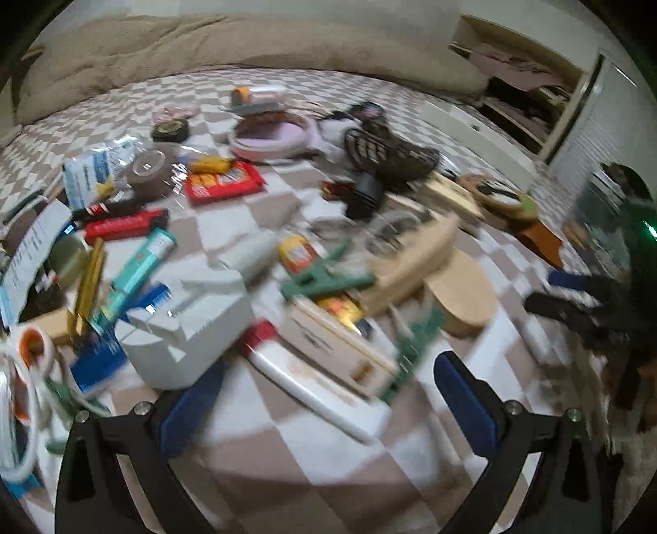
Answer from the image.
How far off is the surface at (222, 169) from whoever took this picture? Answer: Its depth is about 187 mm.
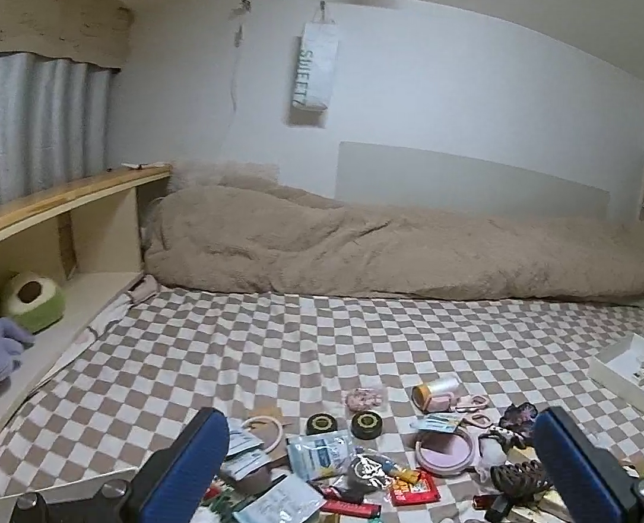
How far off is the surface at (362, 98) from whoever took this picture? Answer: Its depth is about 1157 mm.
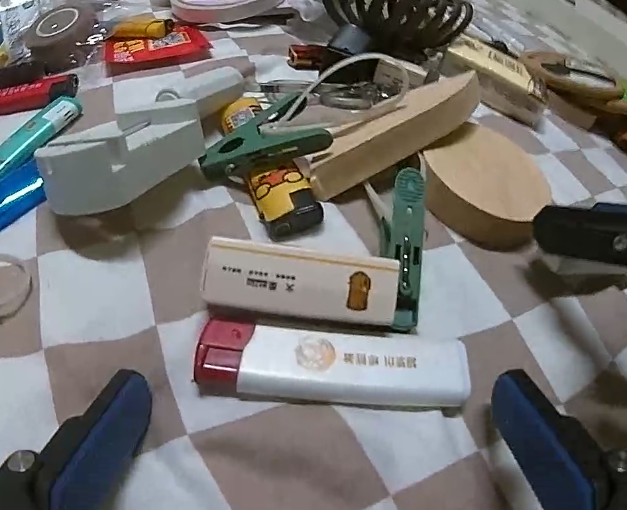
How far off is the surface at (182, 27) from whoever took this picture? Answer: Its depth is about 237 mm.
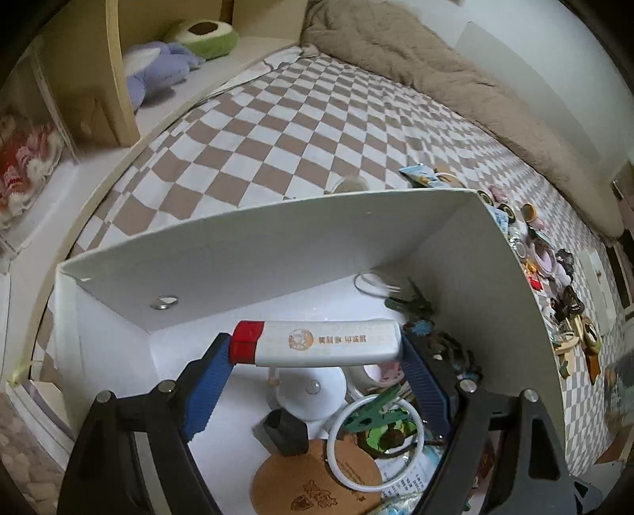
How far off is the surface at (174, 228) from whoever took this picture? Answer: Its depth is about 82 mm.
